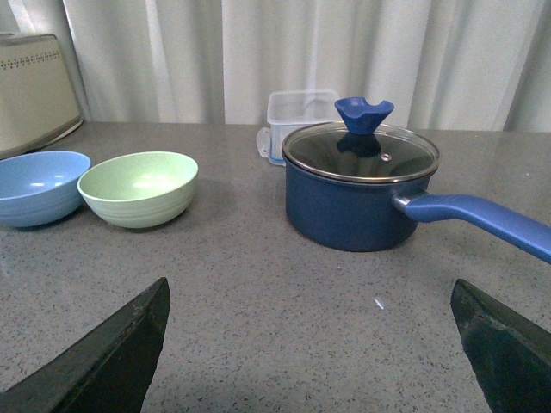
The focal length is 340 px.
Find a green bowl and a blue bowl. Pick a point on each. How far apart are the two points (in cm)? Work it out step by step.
Green bowl: pixel (142, 189), depth ≈ 45.9 cm
Blue bowl: pixel (39, 193), depth ≈ 36.3 cm
Offset in the image plane ≈ 7.5 cm
Depth offset = 45.9 - 36.3 = 9.6 cm
Straight-line distance = sqrt(offset in the image plane^2 + depth offset^2) = sqrt(7.5^2 + 9.6^2) = 12.2 cm
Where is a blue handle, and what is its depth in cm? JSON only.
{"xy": [515, 228], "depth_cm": 23.4}
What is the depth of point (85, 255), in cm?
36.1
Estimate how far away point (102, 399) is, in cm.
6.8
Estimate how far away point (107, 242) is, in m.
0.382
